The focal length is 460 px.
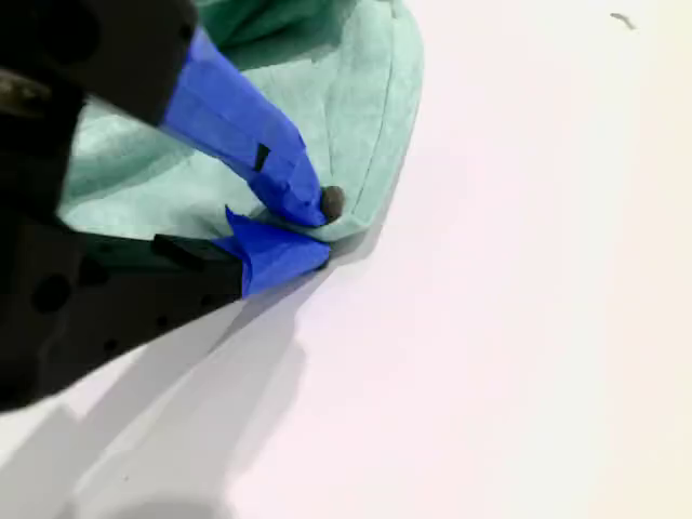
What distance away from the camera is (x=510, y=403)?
0.116 meters

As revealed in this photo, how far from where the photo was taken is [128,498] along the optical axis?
0.127m

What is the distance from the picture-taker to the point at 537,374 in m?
0.119

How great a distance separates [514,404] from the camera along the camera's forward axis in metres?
0.116

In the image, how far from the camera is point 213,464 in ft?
0.414
